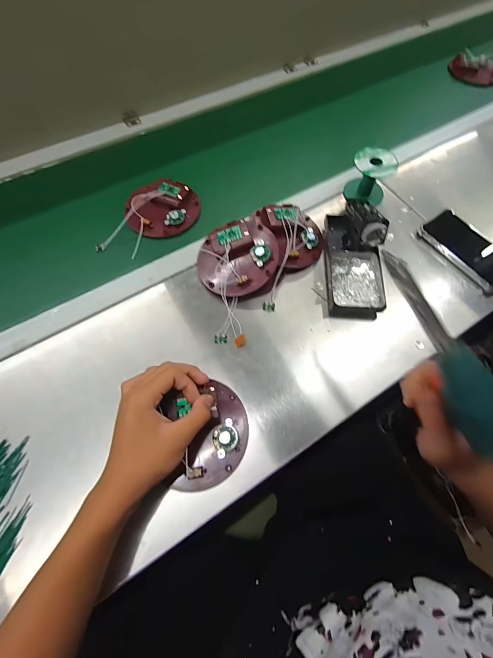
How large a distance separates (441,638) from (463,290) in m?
0.41

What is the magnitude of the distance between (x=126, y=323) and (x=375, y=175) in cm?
44.3

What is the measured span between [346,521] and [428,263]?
0.44 m

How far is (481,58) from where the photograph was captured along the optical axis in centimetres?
67.0

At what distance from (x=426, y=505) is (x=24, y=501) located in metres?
0.55

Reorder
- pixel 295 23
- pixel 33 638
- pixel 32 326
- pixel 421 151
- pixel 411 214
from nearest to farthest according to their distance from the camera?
1. pixel 33 638
2. pixel 32 326
3. pixel 411 214
4. pixel 421 151
5. pixel 295 23

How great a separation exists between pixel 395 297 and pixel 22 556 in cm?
56.1

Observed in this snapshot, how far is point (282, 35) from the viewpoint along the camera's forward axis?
1.00m

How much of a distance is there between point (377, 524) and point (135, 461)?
429 mm

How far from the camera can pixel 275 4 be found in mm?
947

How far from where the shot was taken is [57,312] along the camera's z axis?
1.493 ft

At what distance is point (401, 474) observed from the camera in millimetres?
532

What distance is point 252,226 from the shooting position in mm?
458

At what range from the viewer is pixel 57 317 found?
1.493 ft

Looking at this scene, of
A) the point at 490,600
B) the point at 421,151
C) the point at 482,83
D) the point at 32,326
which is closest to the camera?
the point at 490,600

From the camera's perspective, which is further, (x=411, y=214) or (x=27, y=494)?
(x=411, y=214)

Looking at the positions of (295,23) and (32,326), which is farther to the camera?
(295,23)

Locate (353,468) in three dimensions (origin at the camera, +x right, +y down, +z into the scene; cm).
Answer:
(19.2, 24.1, 56.0)

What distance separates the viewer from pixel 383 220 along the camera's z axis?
36.0 cm

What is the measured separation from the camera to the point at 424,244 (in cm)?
47.8

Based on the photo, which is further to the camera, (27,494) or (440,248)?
(440,248)

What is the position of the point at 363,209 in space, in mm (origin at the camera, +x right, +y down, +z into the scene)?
(153, -157, 385)

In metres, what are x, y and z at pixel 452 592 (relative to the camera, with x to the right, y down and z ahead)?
(0.149, 0.188, 0.232)
